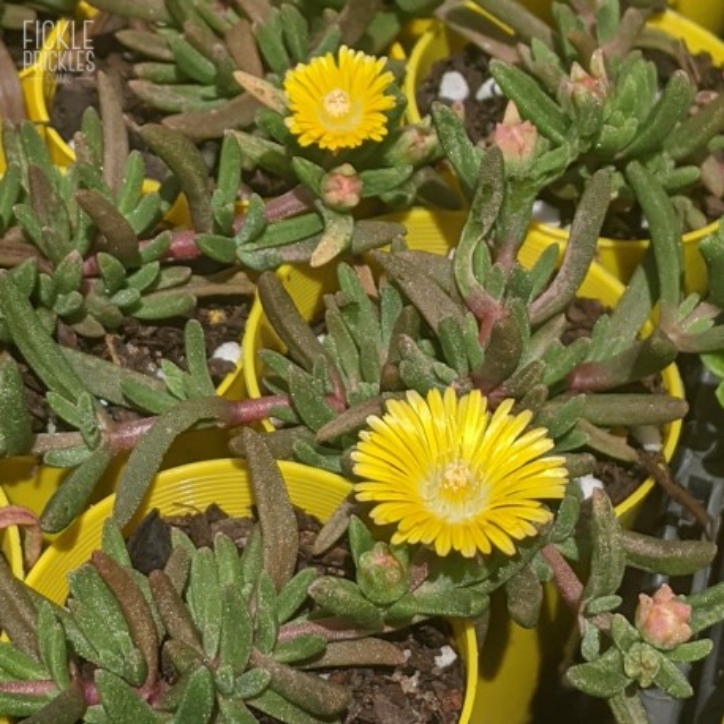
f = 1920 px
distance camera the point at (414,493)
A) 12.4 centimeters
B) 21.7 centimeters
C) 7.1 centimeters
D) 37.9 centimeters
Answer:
D)
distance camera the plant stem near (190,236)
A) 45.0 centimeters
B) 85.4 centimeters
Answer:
A)
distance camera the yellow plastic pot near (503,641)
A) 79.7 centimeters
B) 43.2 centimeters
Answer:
B)
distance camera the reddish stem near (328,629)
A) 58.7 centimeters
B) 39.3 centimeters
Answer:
B)
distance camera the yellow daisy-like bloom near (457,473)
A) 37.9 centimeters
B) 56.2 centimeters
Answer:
A)
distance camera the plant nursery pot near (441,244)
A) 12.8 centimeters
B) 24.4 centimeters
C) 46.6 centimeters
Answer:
C)
